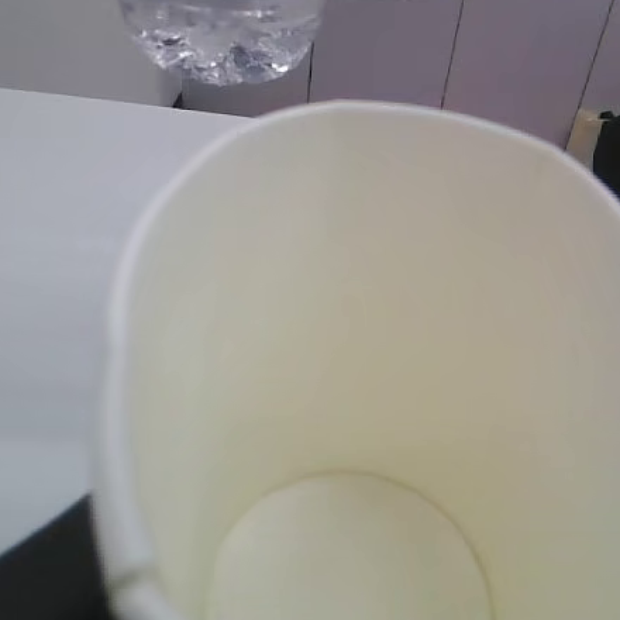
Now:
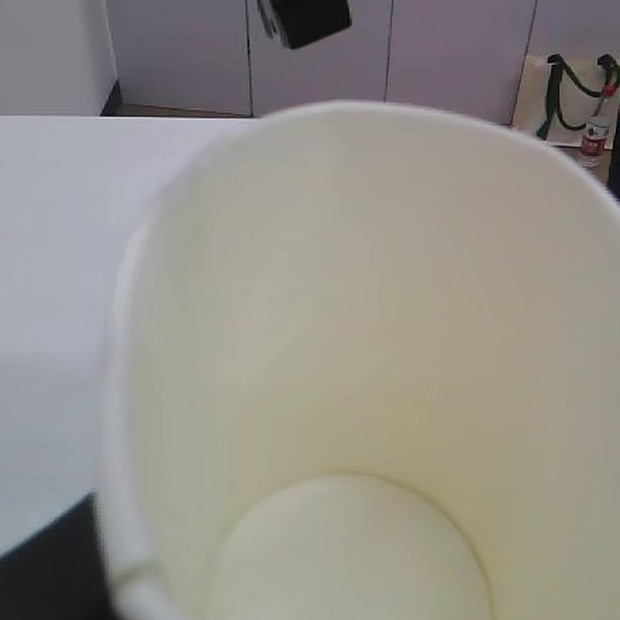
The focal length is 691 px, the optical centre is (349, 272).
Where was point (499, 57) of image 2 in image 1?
[552, 107]
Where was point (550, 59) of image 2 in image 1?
[602, 116]
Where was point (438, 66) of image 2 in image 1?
[492, 110]
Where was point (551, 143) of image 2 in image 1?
hidden
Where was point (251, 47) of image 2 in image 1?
[313, 73]
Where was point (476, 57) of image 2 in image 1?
[530, 105]
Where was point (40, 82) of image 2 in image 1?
[114, 85]
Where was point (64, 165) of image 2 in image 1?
[167, 151]
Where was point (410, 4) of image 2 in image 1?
[471, 48]
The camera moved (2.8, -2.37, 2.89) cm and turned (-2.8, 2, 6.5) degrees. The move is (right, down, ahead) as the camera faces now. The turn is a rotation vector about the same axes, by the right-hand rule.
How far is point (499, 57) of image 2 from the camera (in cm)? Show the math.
In image 1: (552, 107)
Lens distortion: small
With the camera's turn undone = (552, 107) rotated by (2.8, -2, -6.5) degrees = (507, 52)
Shift in x = 507 - 499 = 8 px, too small to triangulate
Depth ~ 185.7 cm
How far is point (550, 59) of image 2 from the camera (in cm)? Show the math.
In image 1: (602, 116)
Lens distortion: small
With the camera's turn undone = (602, 116) rotated by (2.8, -2, -6.5) degrees = (557, 56)
Shift in x = 557 - 550 = 7 px, too small to triangulate
Depth ~ 185.7 cm
